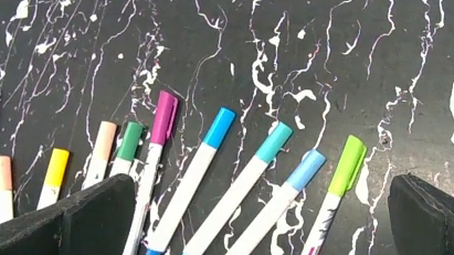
The estimated depth of the teal cap at 274,142 from the camera is 31.0 cm.
The left-right offset of the green cap at 347,166 with respect to the end effector is 5.2 cm to the right.
The distance between the camera and the green cap at 347,166 comes out to 29.4 cm.
Aligning the TCP with the light blue cap at 307,169 requires a shift to the right.
Measured along the approach axis, the fingertips are short of the purple cap at 165,116 by 14.2 cm.
